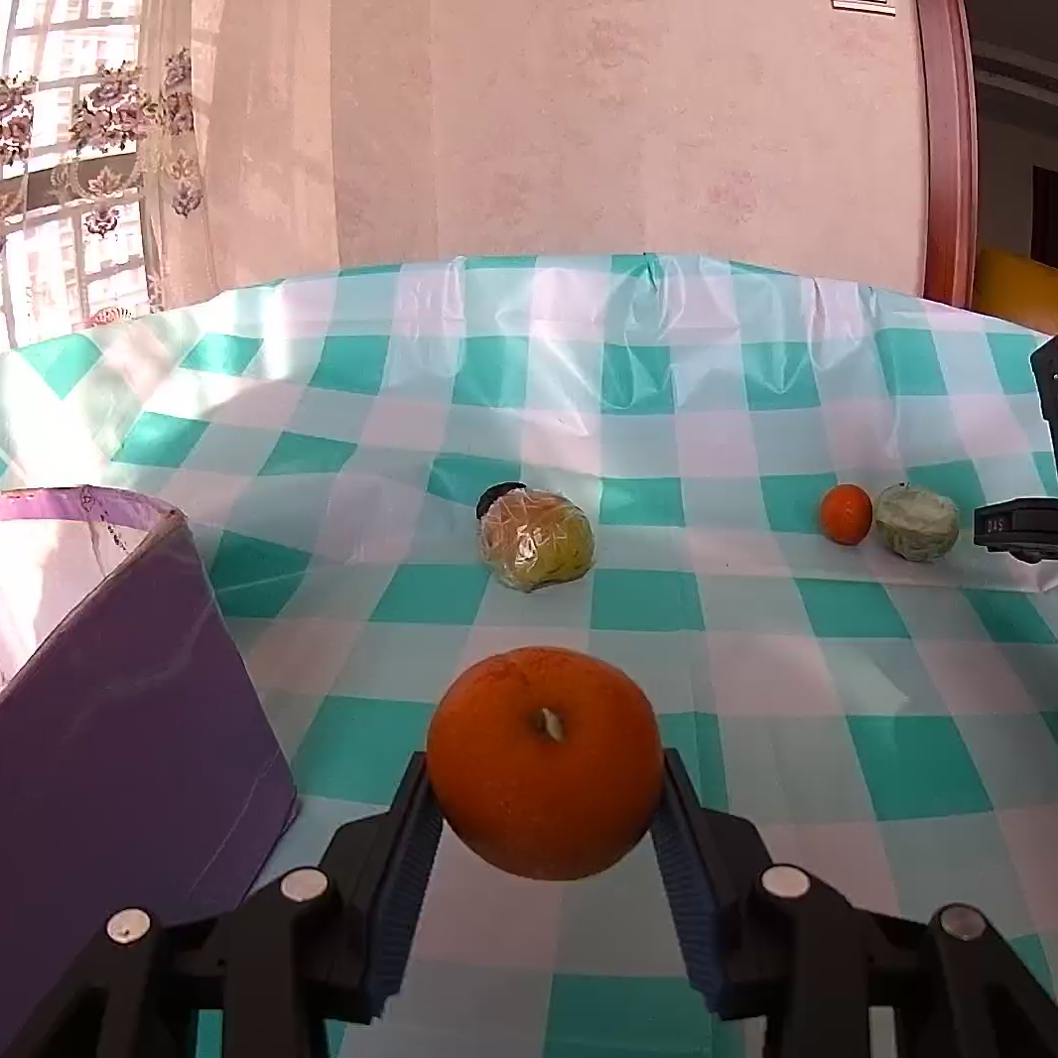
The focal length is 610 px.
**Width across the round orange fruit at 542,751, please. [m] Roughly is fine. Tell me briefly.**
Maybe 0.04 m.

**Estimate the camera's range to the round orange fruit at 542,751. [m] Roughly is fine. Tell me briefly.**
It's roughly 0.10 m from the lens.

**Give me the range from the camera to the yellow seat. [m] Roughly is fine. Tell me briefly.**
Estimated at 0.91 m.

